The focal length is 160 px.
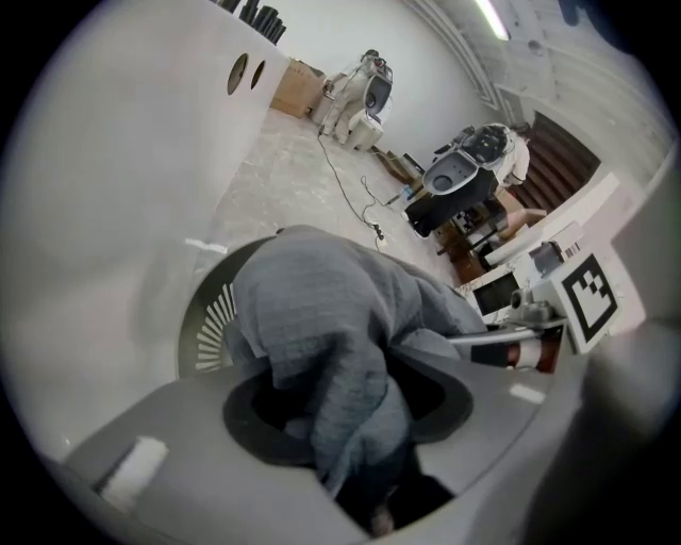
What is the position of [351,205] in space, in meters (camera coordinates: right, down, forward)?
(0.050, -0.425, 1.014)

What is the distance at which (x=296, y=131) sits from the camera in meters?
1.223

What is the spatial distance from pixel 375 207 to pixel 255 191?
2.913 feet

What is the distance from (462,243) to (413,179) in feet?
4.494

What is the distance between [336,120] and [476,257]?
2409 mm

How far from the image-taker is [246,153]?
0.679 meters

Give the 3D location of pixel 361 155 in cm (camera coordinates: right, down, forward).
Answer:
(23.1, -154.8, 189.3)

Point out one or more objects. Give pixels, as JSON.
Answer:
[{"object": "cloth", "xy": [318, 330]}, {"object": "basket", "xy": [212, 318]}]

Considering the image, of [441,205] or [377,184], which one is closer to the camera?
[441,205]

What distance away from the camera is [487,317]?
3.721 ft

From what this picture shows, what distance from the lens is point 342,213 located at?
908mm

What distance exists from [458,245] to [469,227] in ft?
1.415

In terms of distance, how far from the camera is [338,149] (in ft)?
5.052

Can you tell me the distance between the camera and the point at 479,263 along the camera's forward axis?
66.41 inches

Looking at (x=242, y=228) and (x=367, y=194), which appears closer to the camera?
(x=242, y=228)

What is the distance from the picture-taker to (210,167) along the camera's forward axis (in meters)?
0.301

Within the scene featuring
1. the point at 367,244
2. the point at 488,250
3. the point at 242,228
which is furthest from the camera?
the point at 488,250

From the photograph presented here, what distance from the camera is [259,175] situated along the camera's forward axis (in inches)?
26.97
